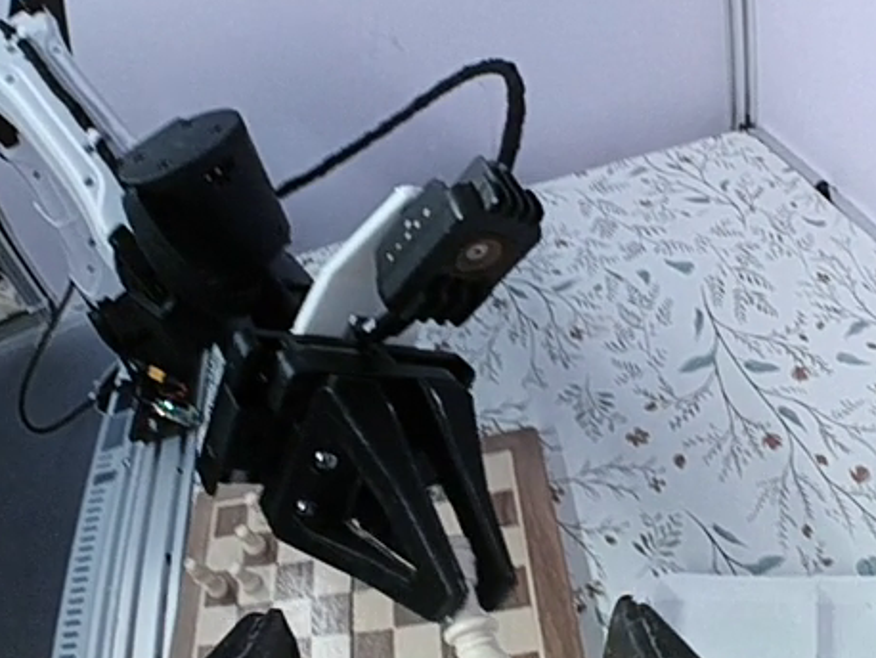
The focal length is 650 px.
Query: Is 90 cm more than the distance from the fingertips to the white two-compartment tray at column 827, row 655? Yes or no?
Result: yes
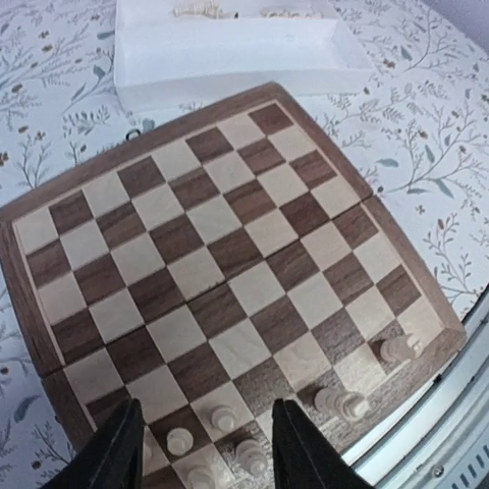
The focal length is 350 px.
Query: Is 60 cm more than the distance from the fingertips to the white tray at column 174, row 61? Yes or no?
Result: yes
